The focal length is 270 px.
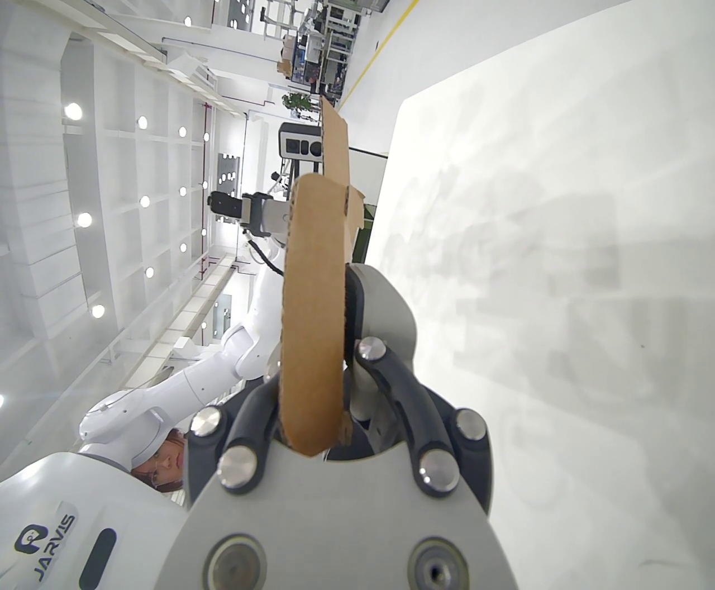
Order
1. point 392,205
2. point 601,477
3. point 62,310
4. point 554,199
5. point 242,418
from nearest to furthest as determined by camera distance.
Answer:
point 242,418, point 601,477, point 554,199, point 392,205, point 62,310

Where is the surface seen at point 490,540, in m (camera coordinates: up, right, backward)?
(-0.050, 0.027, -0.045)

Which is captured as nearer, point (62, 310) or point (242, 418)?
point (242, 418)

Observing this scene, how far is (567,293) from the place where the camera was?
186mm

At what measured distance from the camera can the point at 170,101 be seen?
498.9 cm

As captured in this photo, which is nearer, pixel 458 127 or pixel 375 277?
pixel 375 277

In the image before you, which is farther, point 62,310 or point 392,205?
point 62,310

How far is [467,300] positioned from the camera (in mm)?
298

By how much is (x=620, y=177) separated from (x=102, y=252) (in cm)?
574.0

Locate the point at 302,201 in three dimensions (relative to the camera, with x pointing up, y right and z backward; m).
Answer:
(0.025, -0.016, -0.085)

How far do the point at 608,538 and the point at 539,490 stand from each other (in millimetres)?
54

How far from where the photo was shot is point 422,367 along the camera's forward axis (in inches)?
14.94

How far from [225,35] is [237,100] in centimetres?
155.5

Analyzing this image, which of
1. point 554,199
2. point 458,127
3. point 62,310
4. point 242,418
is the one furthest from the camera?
point 62,310

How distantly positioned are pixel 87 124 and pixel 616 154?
5658mm

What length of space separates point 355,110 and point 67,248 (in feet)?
15.727

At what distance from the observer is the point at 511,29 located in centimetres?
109.2

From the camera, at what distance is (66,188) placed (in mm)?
3550

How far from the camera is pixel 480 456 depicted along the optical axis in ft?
0.197

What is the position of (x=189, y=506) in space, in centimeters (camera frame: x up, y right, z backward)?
(-5.0, -3.6, -5.4)

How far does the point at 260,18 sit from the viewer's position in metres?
4.859

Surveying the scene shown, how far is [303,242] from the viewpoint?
0.082 m

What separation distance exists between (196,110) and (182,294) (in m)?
4.202
